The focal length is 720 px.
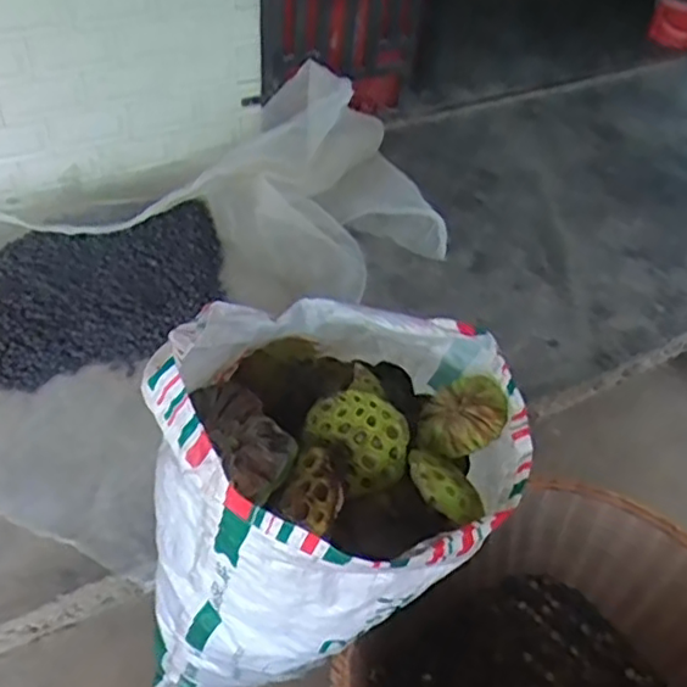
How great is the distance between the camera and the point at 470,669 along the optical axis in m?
1.21

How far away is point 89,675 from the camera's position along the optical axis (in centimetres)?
125.9

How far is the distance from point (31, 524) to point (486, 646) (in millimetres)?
838

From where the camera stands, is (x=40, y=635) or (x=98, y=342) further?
(x=98, y=342)

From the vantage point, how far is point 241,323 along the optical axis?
2.738 ft

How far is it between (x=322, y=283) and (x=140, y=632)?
2.767 ft

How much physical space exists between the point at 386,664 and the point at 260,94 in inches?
56.35

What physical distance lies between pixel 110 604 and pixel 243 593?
637 millimetres

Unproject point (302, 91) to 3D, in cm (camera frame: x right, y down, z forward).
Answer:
(-10.1, -62.0, 177.9)

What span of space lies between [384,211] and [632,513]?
1147 millimetres

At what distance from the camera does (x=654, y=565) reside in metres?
1.15

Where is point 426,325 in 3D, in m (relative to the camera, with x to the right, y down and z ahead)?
(0.094, -0.020, 0.810)

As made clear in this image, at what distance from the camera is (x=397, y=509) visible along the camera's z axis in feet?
2.42

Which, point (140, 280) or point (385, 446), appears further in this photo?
point (140, 280)

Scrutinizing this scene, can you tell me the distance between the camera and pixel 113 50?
1711mm

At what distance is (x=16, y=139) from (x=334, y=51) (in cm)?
83.4

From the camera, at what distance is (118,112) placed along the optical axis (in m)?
1.85

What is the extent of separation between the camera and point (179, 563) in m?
0.90

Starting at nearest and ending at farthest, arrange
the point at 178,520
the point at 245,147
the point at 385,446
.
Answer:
the point at 385,446 < the point at 178,520 < the point at 245,147

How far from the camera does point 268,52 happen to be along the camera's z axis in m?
1.85

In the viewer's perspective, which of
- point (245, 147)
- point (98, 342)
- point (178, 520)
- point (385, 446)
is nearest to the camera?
point (385, 446)

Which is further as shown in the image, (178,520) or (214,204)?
(214,204)

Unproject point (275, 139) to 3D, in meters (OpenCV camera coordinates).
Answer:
(-0.162, -0.490, 1.732)
